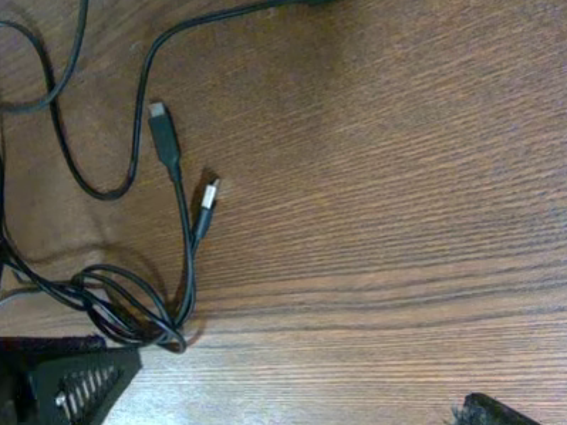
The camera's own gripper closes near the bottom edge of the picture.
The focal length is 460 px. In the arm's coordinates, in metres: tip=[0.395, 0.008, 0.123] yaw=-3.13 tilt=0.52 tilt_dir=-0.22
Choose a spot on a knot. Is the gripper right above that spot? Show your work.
Knot: at (131, 310)
Spot straight below the gripper: (386, 243)
Offset right in the picture ≈ -0.156 m
Offset up in the picture ≈ -0.070 m
Picture right, in the arm's axes = (cos(yaw), sin(yaw)) = (cos(-3.13), sin(-3.13)) = (-1.000, -0.012)
Picture up, in the arm's axes = (-sin(yaw), cos(yaw)) = (0.012, -1.000)
Move = offset right * picture right + offset up * picture up = -0.156 * (-1.000, -0.012) + (-0.070) * (0.012, -1.000) = (0.155, 0.072) m
Target = tip + move = (0.395, 0.008) + (0.155, 0.072) = (0.550, 0.080) m
Distance to move = sqrt(0.155^2 + 0.072^2) = 0.171 m
Lined up (within 0.02 m)? 0.171 >= 0.02, so no
